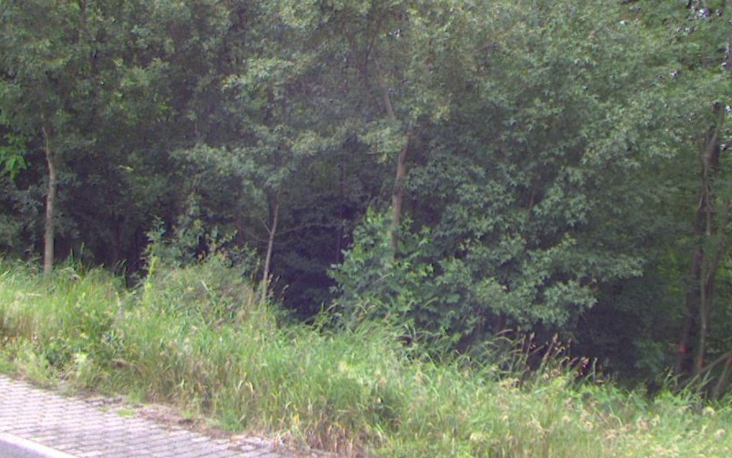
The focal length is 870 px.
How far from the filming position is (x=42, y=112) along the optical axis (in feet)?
44.3

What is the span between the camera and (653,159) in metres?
9.95

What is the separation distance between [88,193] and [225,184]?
3215mm

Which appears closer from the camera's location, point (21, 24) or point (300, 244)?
point (21, 24)

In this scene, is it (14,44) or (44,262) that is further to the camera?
(44,262)

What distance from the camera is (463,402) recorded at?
5835 mm

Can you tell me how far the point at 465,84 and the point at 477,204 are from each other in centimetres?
139

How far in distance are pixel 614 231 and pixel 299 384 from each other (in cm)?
784

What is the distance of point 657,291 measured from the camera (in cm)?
1313

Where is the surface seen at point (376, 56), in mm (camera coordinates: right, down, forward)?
(129, -2102, 11162)

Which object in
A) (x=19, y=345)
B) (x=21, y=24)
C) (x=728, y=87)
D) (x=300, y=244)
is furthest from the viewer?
(x=300, y=244)

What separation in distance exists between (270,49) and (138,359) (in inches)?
319

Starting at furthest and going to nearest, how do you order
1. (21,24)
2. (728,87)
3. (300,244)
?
(300,244)
(21,24)
(728,87)

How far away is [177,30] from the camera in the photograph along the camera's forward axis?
13036 millimetres

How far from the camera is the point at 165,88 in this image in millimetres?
13204

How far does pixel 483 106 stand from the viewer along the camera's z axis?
41.3 ft

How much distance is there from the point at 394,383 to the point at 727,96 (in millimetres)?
6882

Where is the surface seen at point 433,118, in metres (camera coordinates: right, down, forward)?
(0.82, -1.30, 10.81)

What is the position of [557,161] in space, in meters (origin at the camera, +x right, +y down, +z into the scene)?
(2.18, -0.74, 10.15)

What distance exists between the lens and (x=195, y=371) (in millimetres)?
6425

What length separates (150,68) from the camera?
12861 mm

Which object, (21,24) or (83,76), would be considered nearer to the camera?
(21,24)

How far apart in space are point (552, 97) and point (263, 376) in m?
5.38
